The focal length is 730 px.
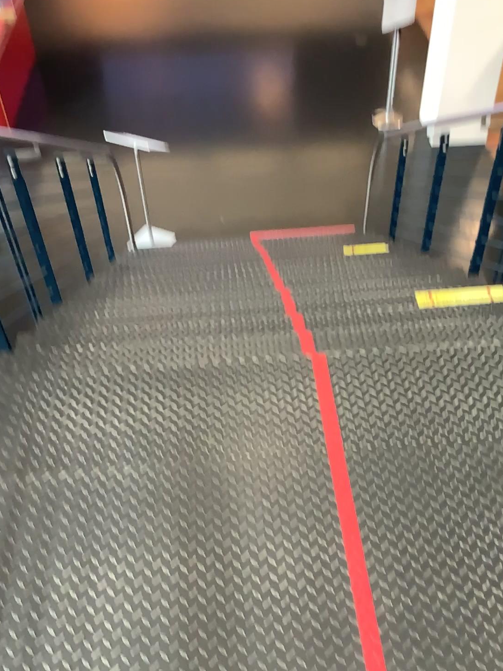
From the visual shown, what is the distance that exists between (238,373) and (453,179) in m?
2.75

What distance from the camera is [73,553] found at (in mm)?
1880

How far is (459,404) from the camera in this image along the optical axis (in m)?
2.19

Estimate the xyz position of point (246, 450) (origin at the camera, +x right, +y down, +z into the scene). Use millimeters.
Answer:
(-16, 327, 2093)

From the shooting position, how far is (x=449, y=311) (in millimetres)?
2863

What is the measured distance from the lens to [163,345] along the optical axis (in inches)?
106

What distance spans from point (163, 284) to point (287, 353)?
5.62 feet

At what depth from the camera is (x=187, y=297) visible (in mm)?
3637

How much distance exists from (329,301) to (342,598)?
171 centimetres

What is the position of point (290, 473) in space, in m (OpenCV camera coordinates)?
(0.11, 0.38, 2.02)

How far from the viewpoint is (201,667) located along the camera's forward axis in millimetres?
1652

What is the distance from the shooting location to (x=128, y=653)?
1681 mm

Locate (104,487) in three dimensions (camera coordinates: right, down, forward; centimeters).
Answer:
(-41, 42, 202)

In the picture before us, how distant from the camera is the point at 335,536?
187 centimetres

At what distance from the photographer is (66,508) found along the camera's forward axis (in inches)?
77.9

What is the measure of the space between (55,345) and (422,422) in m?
1.40

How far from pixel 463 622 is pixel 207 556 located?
64 cm
